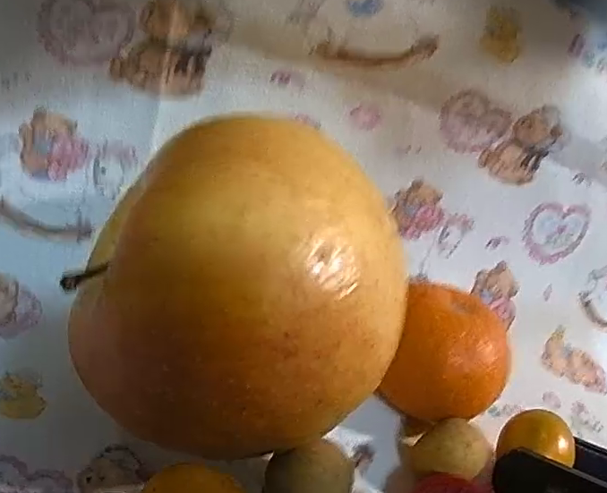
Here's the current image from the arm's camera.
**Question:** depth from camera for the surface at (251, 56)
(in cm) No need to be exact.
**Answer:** Approximately 16 cm.

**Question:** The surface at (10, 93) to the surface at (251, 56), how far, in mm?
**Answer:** Approximately 75 mm.

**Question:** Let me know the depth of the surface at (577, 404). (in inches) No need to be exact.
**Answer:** Approximately 9 in.

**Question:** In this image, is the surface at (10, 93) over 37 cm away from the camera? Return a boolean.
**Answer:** False

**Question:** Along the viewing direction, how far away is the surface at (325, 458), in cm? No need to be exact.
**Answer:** Approximately 13 cm.

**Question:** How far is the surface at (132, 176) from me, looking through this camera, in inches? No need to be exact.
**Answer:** Approximately 7 in.

